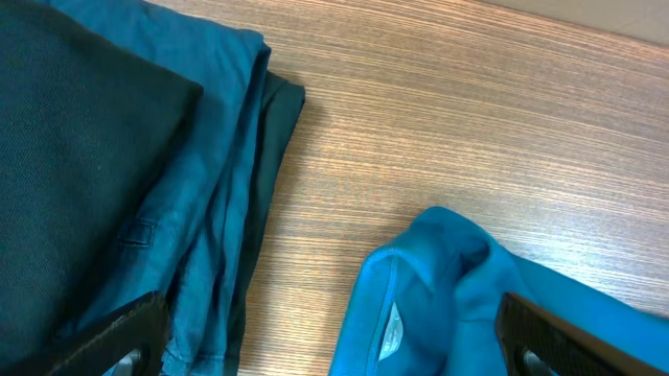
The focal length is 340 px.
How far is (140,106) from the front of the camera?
0.163 meters

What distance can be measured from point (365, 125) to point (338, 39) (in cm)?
8.1

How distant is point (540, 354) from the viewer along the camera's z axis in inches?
2.99

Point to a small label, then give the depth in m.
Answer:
(390,333), 0.260 m

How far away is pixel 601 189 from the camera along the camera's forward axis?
0.315 m

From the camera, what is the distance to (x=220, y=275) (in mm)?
208

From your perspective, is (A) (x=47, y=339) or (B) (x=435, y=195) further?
(B) (x=435, y=195)

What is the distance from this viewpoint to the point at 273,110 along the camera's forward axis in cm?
23.7

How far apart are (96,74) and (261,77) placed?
0.331 feet

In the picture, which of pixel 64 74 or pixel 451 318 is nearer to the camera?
pixel 64 74

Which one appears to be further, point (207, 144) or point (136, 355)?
point (207, 144)

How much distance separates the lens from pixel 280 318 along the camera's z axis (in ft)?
0.885

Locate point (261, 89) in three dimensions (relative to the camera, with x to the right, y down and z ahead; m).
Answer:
(-0.050, -0.068, 0.231)

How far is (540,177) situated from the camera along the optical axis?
0.309 m

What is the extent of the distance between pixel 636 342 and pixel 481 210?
6.88 inches

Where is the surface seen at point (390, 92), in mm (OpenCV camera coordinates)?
(49, -85, 299)

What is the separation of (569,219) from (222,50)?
0.322 metres

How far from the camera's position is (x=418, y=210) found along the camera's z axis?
0.292m
